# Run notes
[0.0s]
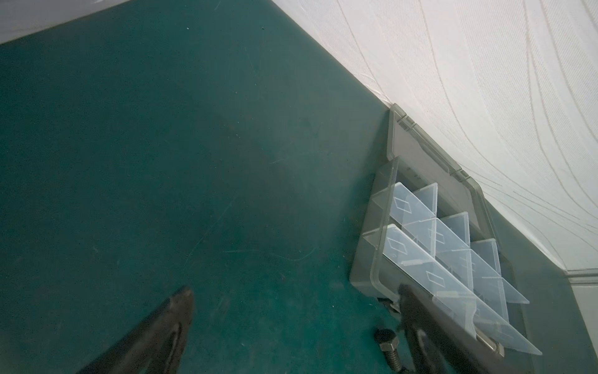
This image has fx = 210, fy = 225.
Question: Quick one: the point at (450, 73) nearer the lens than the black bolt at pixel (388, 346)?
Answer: no

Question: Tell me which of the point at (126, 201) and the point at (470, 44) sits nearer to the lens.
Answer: the point at (126, 201)

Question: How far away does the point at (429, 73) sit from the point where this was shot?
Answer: 41.3 centimeters

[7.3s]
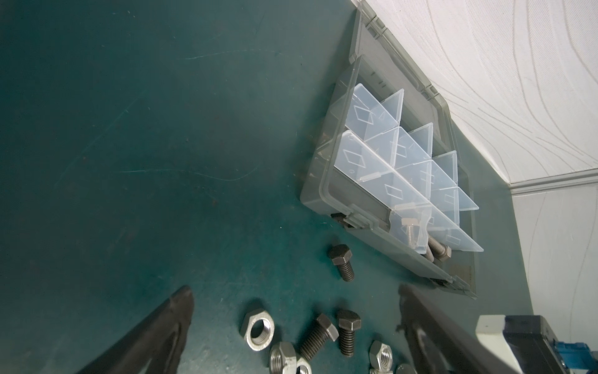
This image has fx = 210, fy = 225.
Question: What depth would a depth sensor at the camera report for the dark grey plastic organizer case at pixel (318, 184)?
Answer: 19.3 centimeters

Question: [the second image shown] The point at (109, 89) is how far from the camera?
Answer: 15.3 centimeters

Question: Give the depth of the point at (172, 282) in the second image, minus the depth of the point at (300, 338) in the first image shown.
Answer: -5.4 centimeters

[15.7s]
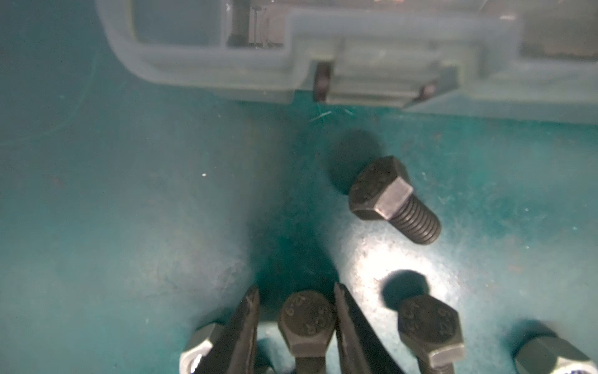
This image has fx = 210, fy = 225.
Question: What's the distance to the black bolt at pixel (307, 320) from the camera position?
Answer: 8.8 centimeters

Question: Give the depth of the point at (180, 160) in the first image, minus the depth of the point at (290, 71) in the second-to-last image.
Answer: -4.7 centimeters

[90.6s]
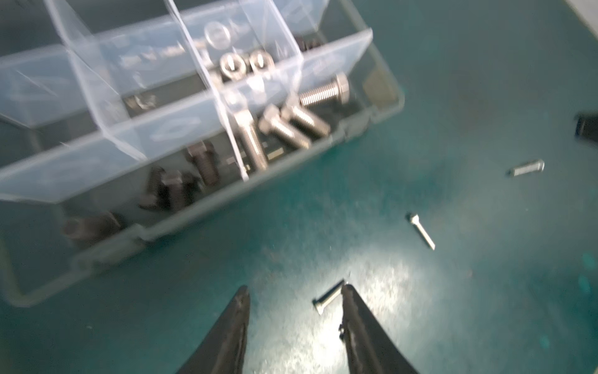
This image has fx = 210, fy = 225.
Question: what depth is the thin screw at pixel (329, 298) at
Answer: 18.3 centimeters

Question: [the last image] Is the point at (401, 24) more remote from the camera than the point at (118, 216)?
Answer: yes

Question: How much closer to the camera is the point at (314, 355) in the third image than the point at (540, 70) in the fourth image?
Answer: 20.8 centimeters

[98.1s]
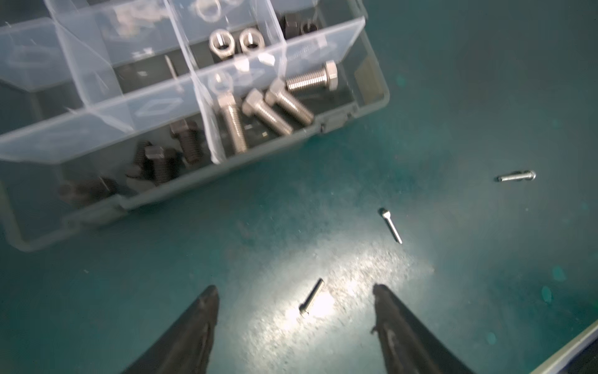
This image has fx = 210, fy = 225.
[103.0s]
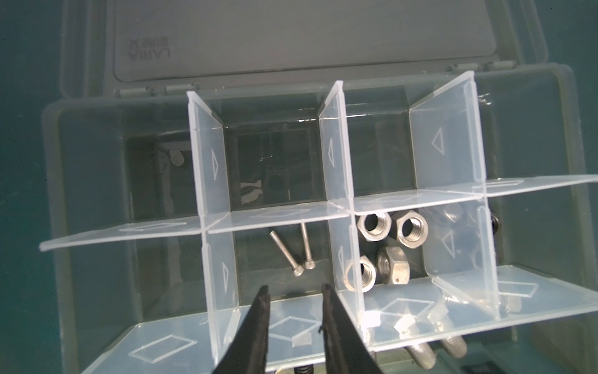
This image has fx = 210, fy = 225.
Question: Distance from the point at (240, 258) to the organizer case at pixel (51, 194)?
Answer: 10.6 centimeters

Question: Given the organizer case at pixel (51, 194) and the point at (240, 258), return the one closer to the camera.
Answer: the organizer case at pixel (51, 194)

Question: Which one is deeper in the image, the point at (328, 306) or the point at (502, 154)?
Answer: the point at (502, 154)

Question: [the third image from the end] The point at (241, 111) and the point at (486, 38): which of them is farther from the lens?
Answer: the point at (486, 38)

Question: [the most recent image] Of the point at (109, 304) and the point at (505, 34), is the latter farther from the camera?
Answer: yes

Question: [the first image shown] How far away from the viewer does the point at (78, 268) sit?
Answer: 14.9 centimeters

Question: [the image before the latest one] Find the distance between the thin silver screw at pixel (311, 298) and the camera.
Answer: 20.5 centimeters

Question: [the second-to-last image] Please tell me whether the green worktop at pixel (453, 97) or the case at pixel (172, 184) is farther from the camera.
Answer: the green worktop

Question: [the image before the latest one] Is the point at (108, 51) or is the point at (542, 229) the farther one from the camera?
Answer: the point at (542, 229)

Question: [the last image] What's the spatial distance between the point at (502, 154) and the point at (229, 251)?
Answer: 21.6 centimeters

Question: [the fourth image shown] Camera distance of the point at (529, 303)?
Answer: 21.5 centimeters

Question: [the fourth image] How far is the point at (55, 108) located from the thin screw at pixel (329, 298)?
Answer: 26.8 centimeters

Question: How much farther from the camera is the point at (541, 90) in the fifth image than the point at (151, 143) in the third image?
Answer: 16.9 centimeters

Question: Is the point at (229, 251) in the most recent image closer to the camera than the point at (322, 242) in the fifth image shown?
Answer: yes

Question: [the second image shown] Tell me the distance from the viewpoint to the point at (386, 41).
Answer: 41.1 centimeters

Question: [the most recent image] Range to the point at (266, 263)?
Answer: 15.5 centimeters

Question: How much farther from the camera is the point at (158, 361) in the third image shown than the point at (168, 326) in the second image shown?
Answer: 2.8 centimeters

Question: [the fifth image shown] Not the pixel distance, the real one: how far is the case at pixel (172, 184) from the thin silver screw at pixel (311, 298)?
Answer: 15.8 centimeters

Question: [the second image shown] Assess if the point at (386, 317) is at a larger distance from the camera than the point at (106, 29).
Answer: yes

